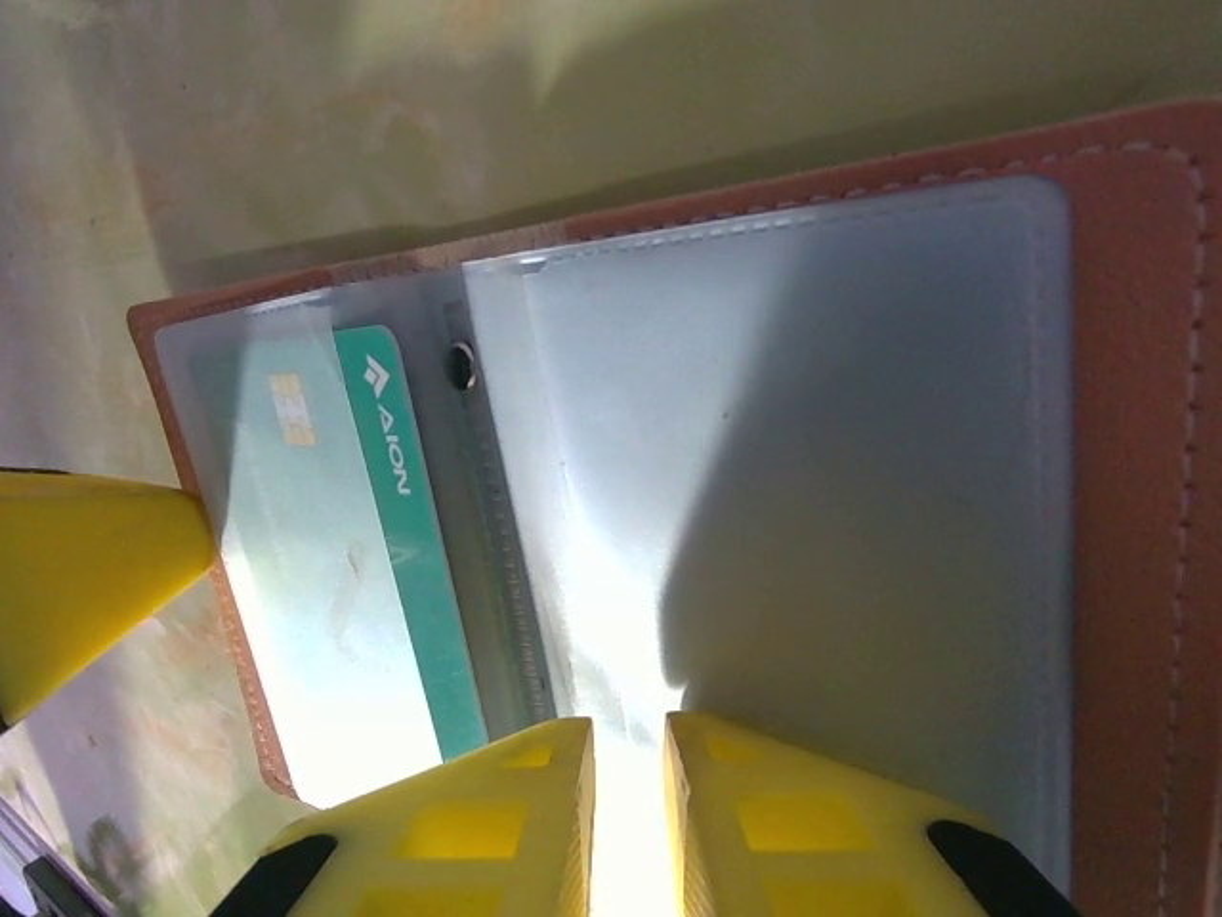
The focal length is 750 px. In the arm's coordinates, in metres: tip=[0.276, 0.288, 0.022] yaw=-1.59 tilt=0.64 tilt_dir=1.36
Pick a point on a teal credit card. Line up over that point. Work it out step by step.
Teal credit card: at (421, 554)
Where the gripper would land: (659, 722)
Error right in the picture ~ -0.036 m
Error up in the picture ~ 0.018 m
Picture right, in the arm's axes = (cos(yaw), sin(yaw)) = (cos(-1.59), sin(-1.59)) = (-0.019, -1.000)
Picture up, in the arm's axes = (-sin(yaw), cos(yaw)) = (1.000, -0.019)
Move = error right * picture right + error up * picture up = -0.036 * (-0.019, -1.000) + 0.018 * (1.000, -0.019) = (0.019, 0.036) m
New position = tip + move = (0.276, 0.288) + (0.019, 0.036) = (0.295, 0.324) m
Length of the move = sqrt(0.019**2 + 0.036**2) = 0.041 m
Already lined up (within 0.02 m)? 0.041 >= 0.02, so no
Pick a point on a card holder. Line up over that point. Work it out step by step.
Card holder: at (1127, 383)
Where the gripper would land: (659, 722)
Error right in the picture ~ 0.045 m
Error up in the picture ~ 0.051 m
Picture right, in the arm's axes = (cos(yaw), sin(yaw)) = (cos(-1.59), sin(-1.59)) = (-0.019, -1.000)
Picture up, in the arm's axes = (-sin(yaw), cos(yaw)) = (1.000, -0.019)
Move = error right * picture right + error up * picture up = 0.045 * (-0.019, -1.000) + 0.051 * (1.000, -0.019) = (0.050, -0.046) m
New position = tip + move = (0.276, 0.288) + (0.050, -0.046) = (0.326, 0.242) m
Length of the move = sqrt(0.050**2 + (-0.046)**2) = 0.068 m
Already lined up (within 0.02 m)? 0.068 >= 0.02, so no
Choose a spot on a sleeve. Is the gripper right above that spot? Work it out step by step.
Sleeve: at (802, 440)
Where the gripper would land: (659, 722)
Error right in the picture ~ 0.019 m
Error up in the picture ~ 0.042 m
Picture right, in the arm's axes = (cos(yaw), sin(yaw)) = (cos(-1.59), sin(-1.59)) = (-0.019, -1.000)
Picture up, in the arm's axes = (-sin(yaw), cos(yaw)) = (1.000, -0.019)
Move = error right * picture right + error up * picture up = 0.019 * (-0.019, -1.000) + 0.042 * (1.000, -0.019) = (0.042, -0.020) m
New position = tip + move = (0.276, 0.288) + (0.042, -0.020) = (0.318, 0.268) m
Length of the move = sqrt(0.042**2 + (-0.020)**2) = 0.047 m
Lined up (within 0.02 m)? 0.047 >= 0.02, so no
